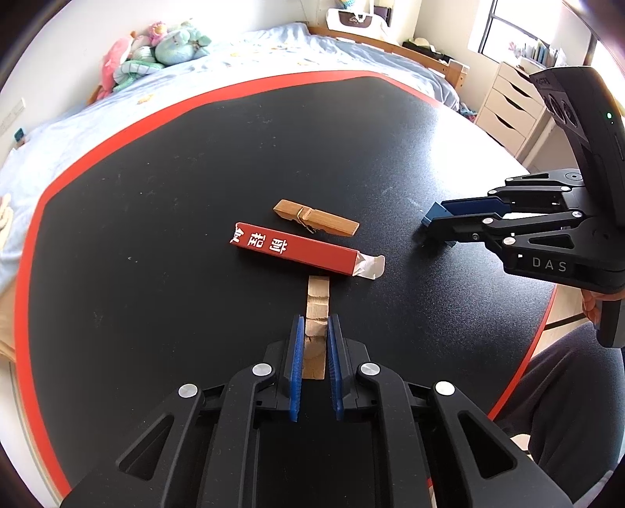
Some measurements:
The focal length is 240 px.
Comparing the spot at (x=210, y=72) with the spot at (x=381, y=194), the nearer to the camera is the spot at (x=381, y=194).
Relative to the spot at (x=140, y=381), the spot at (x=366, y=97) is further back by 7.6 inches.
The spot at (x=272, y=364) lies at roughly 3.3 inches from the camera.
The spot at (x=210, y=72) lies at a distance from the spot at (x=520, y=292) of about 36.6 inches.
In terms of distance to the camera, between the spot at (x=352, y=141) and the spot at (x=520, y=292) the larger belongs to the spot at (x=352, y=141).
